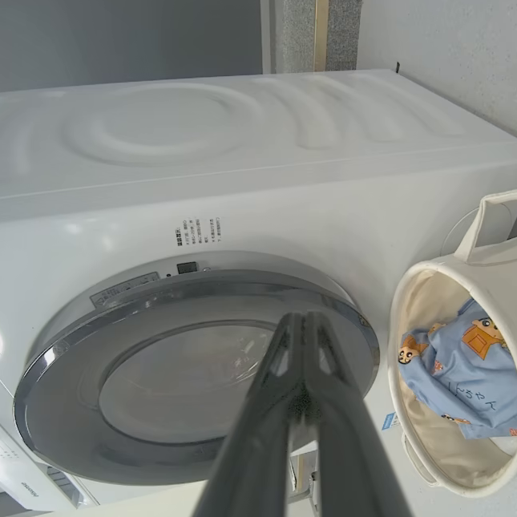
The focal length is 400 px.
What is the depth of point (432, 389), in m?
0.49
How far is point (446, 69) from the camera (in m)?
0.74
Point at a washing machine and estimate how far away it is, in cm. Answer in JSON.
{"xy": [62, 249], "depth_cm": 41.1}
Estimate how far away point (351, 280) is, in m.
0.56
